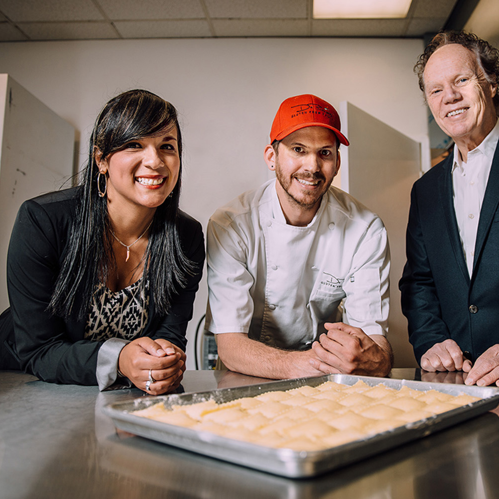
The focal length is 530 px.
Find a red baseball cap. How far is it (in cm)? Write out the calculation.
Location: (306, 117)
Opposite edges: (273, 118), (339, 117)
Size in the image = √((339 − 273)² + (118 − 117)²) = 66 px
Actual size ≈ 18.5 cm
Distance from the camera = focal length × actual size ÷ size in the image = 530 × 18.5 ÷ 66 = 148.6 cm
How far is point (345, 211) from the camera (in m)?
1.64
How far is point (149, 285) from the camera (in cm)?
130.2
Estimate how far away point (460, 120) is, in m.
1.49
